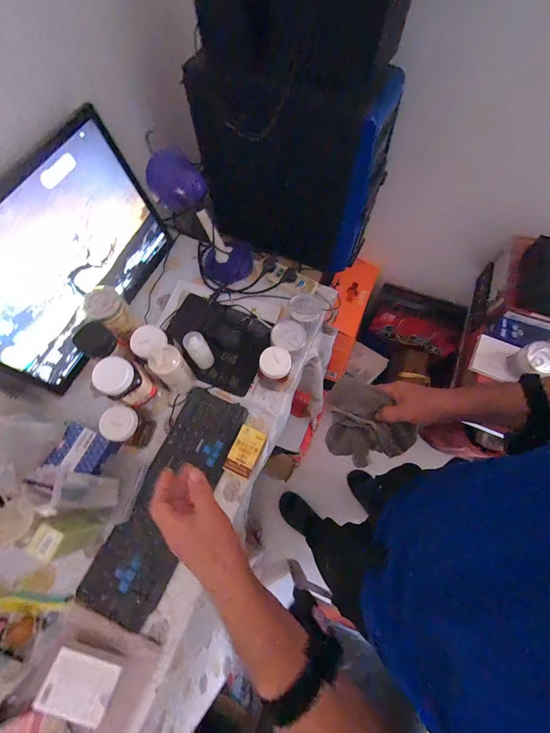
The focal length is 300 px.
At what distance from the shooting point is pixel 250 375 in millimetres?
708

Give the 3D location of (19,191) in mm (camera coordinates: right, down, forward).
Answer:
(-465, -318, 544)

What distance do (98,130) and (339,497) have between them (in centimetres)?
150.3

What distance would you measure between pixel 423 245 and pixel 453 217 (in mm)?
175

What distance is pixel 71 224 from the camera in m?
0.618

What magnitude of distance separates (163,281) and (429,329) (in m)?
1.035

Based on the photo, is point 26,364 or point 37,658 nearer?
point 37,658

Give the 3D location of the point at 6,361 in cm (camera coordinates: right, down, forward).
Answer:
(-52.2, -1.0, 58.2)

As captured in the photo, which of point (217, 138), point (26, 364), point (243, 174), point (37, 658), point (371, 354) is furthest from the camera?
point (371, 354)

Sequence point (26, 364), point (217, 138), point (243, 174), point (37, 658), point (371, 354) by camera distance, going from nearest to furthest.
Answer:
point (37, 658) → point (26, 364) → point (217, 138) → point (243, 174) → point (371, 354)

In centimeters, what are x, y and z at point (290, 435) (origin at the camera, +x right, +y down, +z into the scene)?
(6.1, 28.0, 121.2)

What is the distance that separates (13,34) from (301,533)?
1.768m

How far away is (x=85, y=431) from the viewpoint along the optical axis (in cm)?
63.6

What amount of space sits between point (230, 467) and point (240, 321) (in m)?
0.354

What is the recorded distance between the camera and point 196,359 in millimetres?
661

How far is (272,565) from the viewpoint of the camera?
1.265m

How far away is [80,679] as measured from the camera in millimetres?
473

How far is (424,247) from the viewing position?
3.711ft

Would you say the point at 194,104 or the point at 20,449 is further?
the point at 194,104

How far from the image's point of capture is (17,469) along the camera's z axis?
1.866 feet

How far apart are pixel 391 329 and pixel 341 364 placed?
0.923 ft

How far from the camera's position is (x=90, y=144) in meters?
0.596

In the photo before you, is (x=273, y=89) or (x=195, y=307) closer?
(x=273, y=89)
